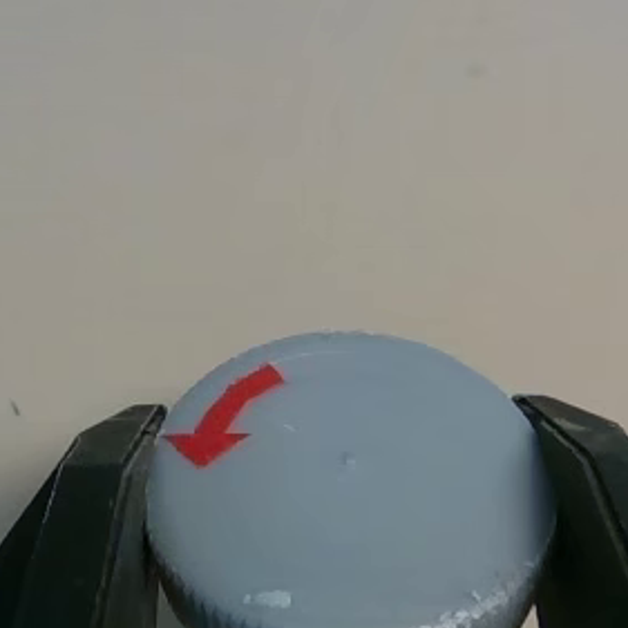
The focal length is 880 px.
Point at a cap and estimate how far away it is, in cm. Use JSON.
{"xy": [351, 508], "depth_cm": 10.5}
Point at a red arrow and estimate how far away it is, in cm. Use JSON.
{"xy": [220, 421], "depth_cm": 11.4}
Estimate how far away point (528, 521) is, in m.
0.10
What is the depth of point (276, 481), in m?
0.11
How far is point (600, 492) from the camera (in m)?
0.10
